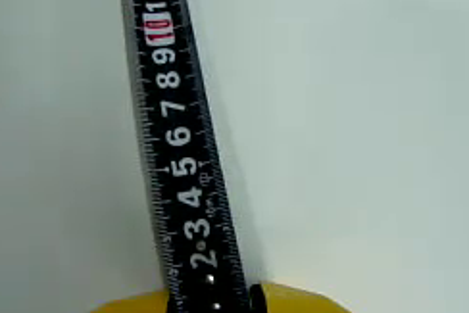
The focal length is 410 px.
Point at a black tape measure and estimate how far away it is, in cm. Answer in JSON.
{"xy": [195, 229], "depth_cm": 11.7}
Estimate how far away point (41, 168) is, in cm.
14.3
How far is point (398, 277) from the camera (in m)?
0.12
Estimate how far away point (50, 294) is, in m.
0.13
